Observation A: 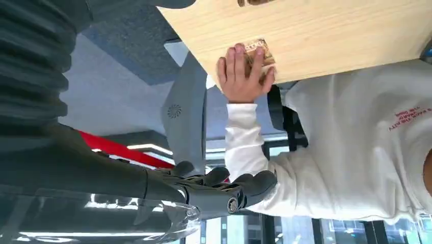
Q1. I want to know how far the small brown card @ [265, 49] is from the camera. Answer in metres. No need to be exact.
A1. Close to 0.42 m.

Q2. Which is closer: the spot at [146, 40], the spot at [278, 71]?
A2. Should be the spot at [278, 71].

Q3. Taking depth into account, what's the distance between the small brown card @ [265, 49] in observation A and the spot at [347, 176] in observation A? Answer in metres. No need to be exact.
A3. Looks like 0.40 m.

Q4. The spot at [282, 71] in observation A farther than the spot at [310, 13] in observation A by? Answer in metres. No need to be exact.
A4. About 0.15 m.

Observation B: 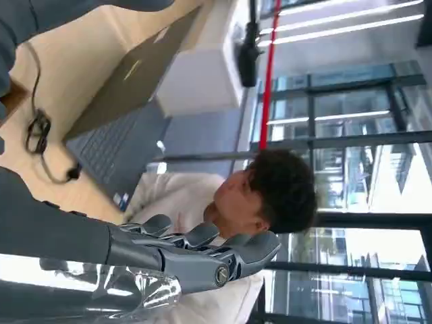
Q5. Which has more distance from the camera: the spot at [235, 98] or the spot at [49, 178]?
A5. Probably the spot at [235, 98].

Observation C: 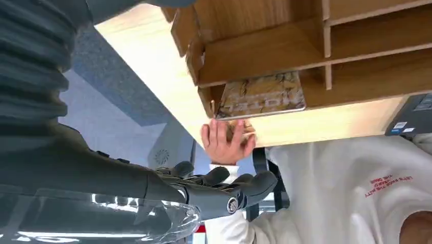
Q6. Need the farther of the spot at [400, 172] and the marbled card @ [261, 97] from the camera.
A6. I think the spot at [400, 172].

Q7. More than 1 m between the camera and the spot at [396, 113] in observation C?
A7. No

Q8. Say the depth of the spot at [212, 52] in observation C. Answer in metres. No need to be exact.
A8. Roughly 0.20 m.

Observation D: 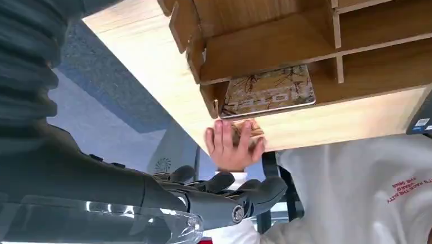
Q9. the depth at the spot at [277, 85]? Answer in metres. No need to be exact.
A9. It's about 0.15 m away.

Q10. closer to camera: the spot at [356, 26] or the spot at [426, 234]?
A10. The spot at [356, 26] is nearer the lens.

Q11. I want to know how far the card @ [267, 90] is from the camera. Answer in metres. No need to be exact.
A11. About 0.15 m from the camera.

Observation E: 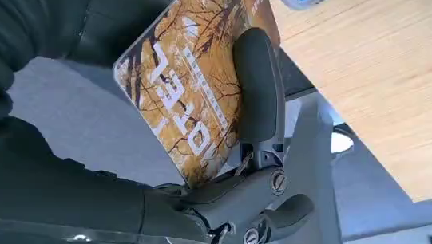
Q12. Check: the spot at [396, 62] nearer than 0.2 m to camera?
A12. No

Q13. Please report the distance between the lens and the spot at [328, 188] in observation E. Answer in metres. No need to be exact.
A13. 1.30 m from the camera.

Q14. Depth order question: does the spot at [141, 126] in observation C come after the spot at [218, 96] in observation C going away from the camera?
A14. Yes

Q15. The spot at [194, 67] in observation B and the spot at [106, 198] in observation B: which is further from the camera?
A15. The spot at [194, 67] in observation B is the more distant one.

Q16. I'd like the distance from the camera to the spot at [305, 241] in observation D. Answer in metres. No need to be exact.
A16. It's 0.59 m away.

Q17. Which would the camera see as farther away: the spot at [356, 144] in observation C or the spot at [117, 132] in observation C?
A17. My answer is the spot at [117, 132] in observation C.

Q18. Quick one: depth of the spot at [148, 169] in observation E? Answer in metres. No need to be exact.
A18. Approximately 1.93 m.

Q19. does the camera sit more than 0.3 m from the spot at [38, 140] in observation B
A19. Yes

